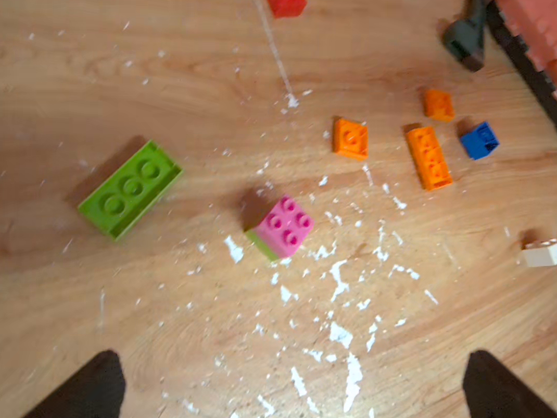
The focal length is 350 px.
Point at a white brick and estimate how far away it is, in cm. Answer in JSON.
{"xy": [545, 253], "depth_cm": 39.8}
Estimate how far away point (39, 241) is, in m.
0.220
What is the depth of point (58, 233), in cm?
22.6
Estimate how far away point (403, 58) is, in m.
0.423
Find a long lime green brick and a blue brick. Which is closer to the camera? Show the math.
Long lime green brick: at (130, 190), depth: about 24.3 cm
Blue brick: at (479, 140), depth: about 40.7 cm
Depths: 24.3 < 40.7
Answer: long lime green brick
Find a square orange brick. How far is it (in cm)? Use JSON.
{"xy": [351, 138], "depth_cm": 34.0}
